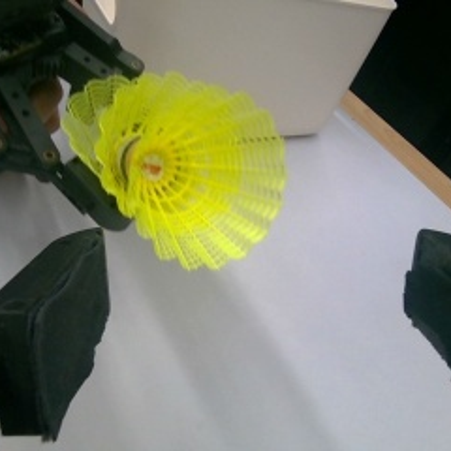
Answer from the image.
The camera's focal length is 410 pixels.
How broad is the pinched shuttlecock, in mm? 77 mm
What distance separates the pinched shuttlecock from the camera, in mm? 188 mm
